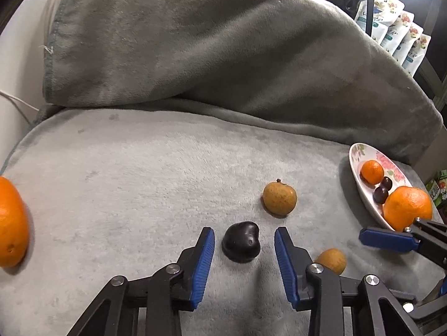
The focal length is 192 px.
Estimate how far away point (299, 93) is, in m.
0.23
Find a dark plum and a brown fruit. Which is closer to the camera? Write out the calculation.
Dark plum: pixel (241, 245), depth ≈ 11.9 cm
Brown fruit: pixel (279, 198), depth ≈ 15.2 cm
Comparison: 11.9 < 15.2
Closer to the camera: dark plum
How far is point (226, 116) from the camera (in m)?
0.24
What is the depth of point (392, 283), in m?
0.14
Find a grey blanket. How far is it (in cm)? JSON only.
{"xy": [124, 169], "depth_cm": 14.3}
